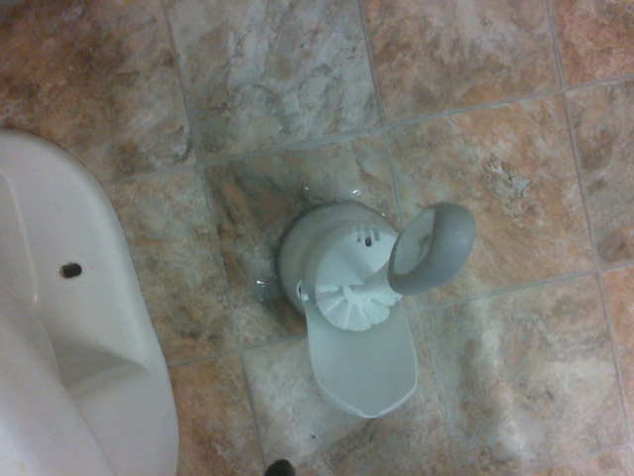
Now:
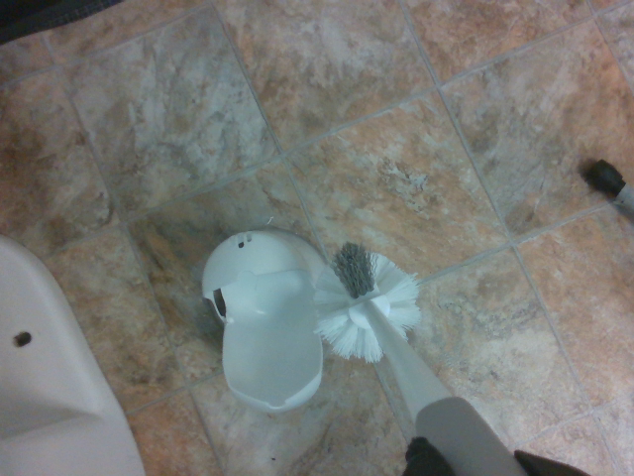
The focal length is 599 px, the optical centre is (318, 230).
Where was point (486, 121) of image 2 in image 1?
[603, 139]
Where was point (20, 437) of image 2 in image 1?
[79, 389]
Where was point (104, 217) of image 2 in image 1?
[180, 154]
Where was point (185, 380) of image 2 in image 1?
[238, 343]
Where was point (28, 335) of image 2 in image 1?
[78, 267]
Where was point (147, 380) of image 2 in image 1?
[197, 335]
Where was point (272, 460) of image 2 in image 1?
[312, 438]
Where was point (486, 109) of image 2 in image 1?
[606, 126]
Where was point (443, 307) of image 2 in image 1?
[515, 321]
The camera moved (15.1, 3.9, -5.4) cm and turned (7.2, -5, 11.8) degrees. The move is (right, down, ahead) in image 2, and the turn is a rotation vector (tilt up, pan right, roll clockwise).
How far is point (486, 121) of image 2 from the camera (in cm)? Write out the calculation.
Match in image 1: (603, 139)
Lens distortion: small
With the camera's turn undone = (603, 139) rotated by (-7.2, 5, -11.8) degrees = (646, 149)
Parallax in x = 646 − 486 = 160 px
Pixels from centre = 646 − 318 = 328 px
Depth = (focal length × move right − pixels from centre × move ahead) / parallax = (599 × 15.1 − 328 × (-5.4)) / 160 = (9044.9 − (-1771.2)) / 160 = 10816.1 / 160 = 67.6 cm
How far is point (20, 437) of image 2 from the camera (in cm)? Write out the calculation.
Match in image 1: (79, 389)
Lens distortion: small
With the camera's turn undone = (79, 389) rotated by (-7.2, 5, -11.8) degrees = (173, 508)
Parallax in x = 173 − 20 = 153 px
Pixels from centre = 173 − 318 = -145 px
Depth = (focal length × move right − pixels from centre × move ahead) / parallax = (599 × 15.1 − (-145) × (-5.4)) / 153 = (9044.9 − 783) / 153 = 8261.9 / 153 = 54.0 cm
